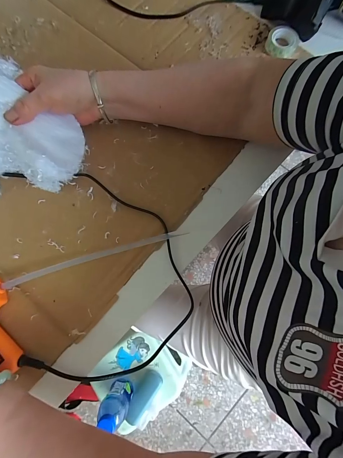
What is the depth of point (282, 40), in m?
0.345
